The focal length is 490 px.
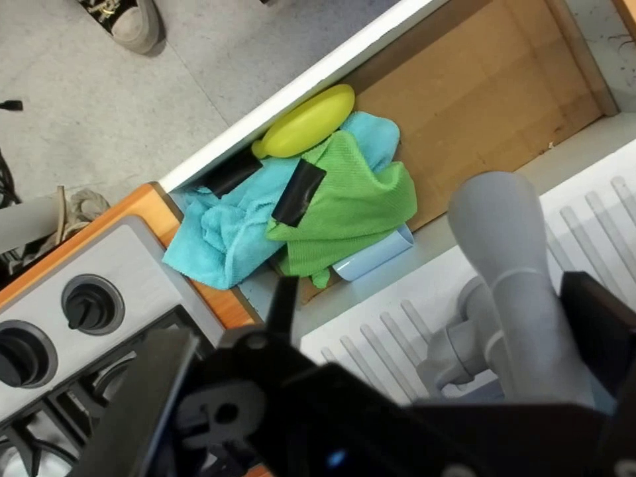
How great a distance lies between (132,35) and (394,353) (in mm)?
776

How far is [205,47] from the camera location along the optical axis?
3.050 ft

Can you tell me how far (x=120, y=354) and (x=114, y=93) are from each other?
75.0 centimetres

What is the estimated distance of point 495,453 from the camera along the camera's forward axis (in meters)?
0.081

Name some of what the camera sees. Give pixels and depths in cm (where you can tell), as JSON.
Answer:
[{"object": "crumpled green cloth", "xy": [368, 199], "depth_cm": 33.0}, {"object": "crumpled turquoise cloth", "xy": [224, 242], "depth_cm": 38.6}, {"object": "matte grey faucet", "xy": [525, 312]}, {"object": "white rectangular sink", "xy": [303, 87], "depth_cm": 35.2}]

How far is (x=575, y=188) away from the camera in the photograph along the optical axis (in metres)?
0.321

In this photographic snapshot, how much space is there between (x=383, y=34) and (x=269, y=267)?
0.746 ft

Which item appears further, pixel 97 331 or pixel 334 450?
pixel 97 331

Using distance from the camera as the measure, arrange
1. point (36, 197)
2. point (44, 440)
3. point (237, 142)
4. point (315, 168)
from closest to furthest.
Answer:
point (315, 168), point (237, 142), point (44, 440), point (36, 197)

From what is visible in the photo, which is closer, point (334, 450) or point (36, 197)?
point (334, 450)

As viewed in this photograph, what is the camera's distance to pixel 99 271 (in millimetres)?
380

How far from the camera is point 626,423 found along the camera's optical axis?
76mm

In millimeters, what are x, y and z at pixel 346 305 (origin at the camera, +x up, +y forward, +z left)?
(-53, 388, -23)

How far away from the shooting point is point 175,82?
958mm

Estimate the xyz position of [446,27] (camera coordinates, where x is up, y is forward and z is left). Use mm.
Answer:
(172, 391, -105)

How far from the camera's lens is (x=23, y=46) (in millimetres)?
987

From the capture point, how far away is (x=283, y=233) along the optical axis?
1.199 ft

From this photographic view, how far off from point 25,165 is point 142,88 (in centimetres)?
31.3
